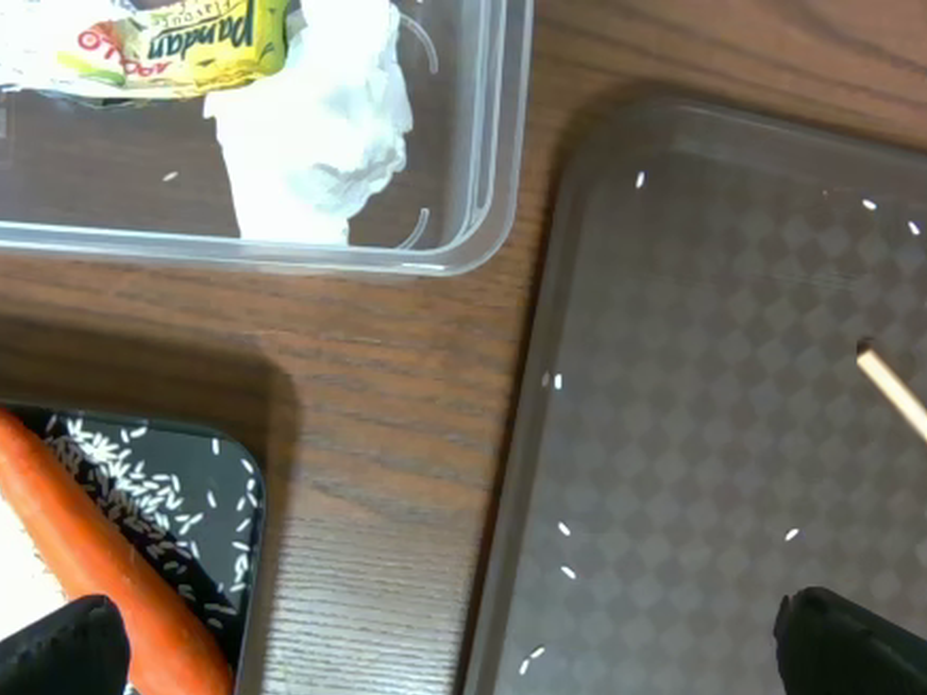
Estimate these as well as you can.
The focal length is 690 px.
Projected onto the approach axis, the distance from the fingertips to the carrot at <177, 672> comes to 4 inches.
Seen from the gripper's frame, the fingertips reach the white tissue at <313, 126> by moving 2 inches left, 2 inches up and 8 inches forward.
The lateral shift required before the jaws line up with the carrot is 4 inches left.
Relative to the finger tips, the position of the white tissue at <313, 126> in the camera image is higher.
